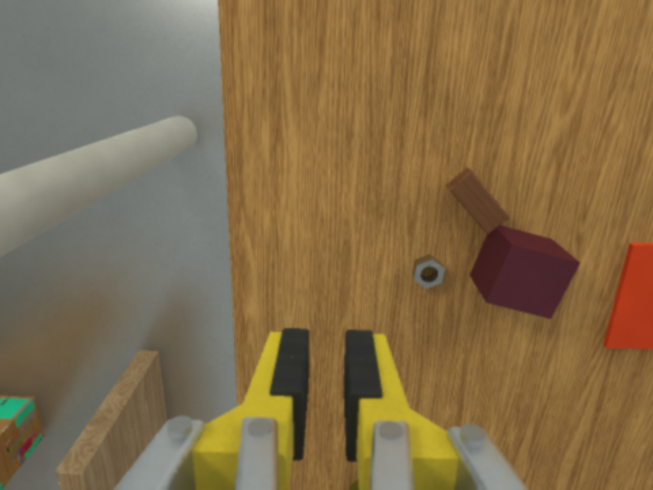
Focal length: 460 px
Question: what is distance of the block at pixel (523, 271) to the camera
Answer: Roughly 0.377 m.

Question: So which is further, the nut at pixel (431, 278) or pixel (203, 320)?
Answer: Pixel (203, 320).

Question: Need depth of pixel (508, 74) from the camera.
Answer: Roughly 0.372 m.

Question: Depth of pixel (312, 189) from the viewer?
Answer: Roughly 0.412 m.

Question: Give me the range from the camera to pixel (504, 426).
Answer: Roughly 0.504 m.

Question: Given pixel (627, 226) and pixel (114, 213), return the one farther from the camera.
Answer: Pixel (114, 213).

Question: Along the viewing direction, how far away is pixel (264, 192)?
Answer: Roughly 0.414 m.

